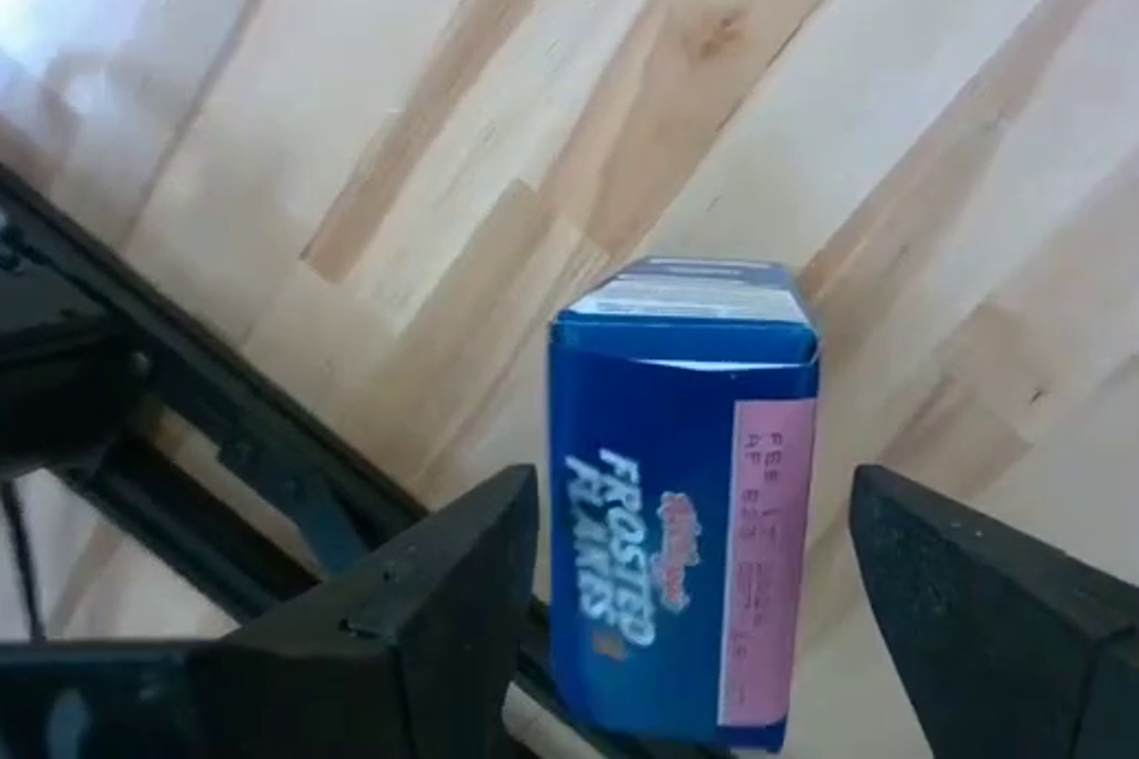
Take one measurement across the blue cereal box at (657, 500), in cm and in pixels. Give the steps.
Real size ≈ 3.8 cm
Endpoints: (551, 495), (805, 507)
Size in the image = √((805 - 551)² + (507 - 495)²) = 254 px
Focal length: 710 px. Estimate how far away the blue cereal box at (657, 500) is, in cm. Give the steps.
Distance = focal length · real size / size in the image = 710 · 3.8 / 254 = 10.6 cm
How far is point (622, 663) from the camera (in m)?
0.113
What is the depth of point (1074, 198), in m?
0.206
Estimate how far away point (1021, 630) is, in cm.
6.6
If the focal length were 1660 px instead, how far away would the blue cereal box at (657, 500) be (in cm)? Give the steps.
Distance = focal length · real size / size in the image = 1660 · 3.8 / 254 = 24.8 cm
